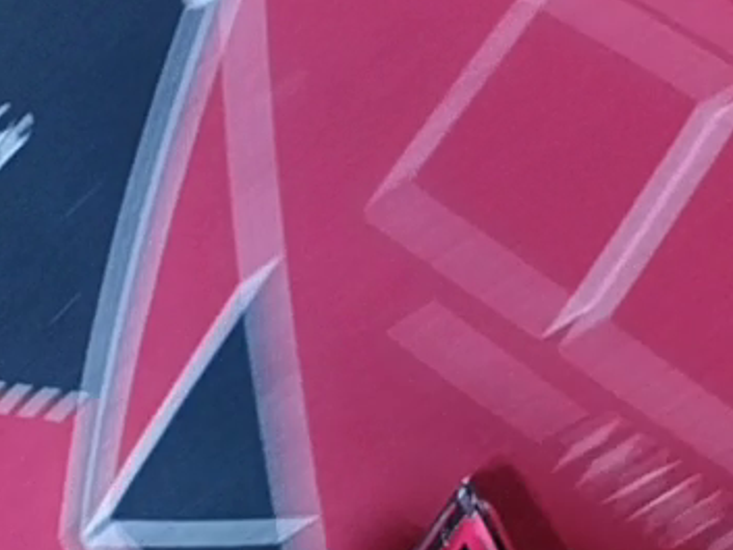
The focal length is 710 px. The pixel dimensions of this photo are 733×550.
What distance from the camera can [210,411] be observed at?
0.115m

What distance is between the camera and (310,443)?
0.109m

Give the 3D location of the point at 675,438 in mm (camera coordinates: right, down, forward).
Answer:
(44, 24, 93)

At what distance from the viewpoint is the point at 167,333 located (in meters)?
0.120

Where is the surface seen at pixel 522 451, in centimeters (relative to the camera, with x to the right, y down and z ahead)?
(2.2, 2.6, 10.0)

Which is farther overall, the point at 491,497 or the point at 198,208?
the point at 198,208

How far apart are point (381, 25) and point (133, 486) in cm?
9.1

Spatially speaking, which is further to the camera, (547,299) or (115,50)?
(115,50)

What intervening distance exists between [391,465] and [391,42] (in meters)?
0.068

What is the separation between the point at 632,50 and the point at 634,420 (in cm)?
5.7

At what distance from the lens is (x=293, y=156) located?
11.6 centimetres

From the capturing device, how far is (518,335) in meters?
0.102

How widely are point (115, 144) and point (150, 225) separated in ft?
0.062

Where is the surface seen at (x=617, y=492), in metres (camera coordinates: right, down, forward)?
(0.036, 0.032, 0.095)

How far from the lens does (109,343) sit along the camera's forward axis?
123 millimetres

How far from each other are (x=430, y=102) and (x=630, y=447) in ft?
0.202

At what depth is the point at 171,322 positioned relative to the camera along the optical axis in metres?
0.119

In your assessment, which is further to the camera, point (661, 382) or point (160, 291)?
point (160, 291)

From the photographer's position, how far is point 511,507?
0.099m

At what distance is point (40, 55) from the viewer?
0.138 meters

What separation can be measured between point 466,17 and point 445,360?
2.19 inches
